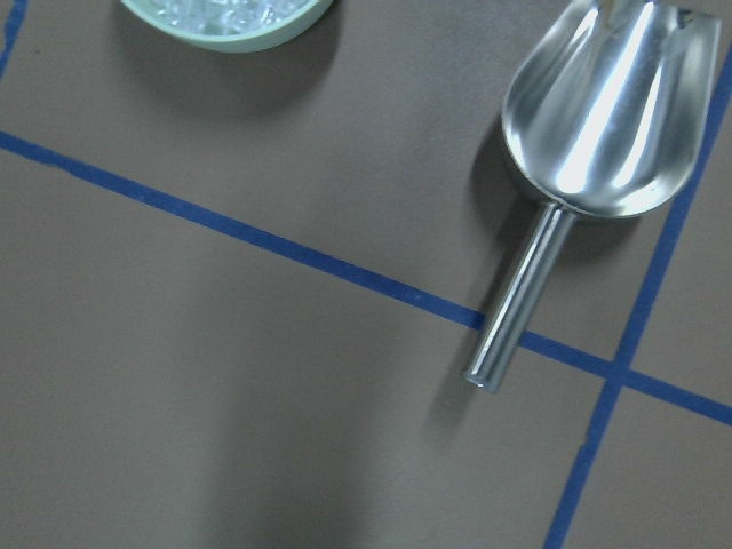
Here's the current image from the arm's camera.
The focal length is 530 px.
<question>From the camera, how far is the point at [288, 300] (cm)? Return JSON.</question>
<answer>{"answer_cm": 30.3}</answer>
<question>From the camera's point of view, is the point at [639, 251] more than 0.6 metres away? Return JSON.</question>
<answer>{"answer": false}</answer>
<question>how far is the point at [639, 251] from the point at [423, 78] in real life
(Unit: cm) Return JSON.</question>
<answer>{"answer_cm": 15.5}</answer>
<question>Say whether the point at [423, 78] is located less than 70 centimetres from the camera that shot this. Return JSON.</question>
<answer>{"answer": true}</answer>
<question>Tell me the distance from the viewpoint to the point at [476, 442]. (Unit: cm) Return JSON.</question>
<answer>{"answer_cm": 29.6}</answer>
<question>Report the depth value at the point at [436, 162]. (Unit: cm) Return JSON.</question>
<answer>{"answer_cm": 29.9}</answer>
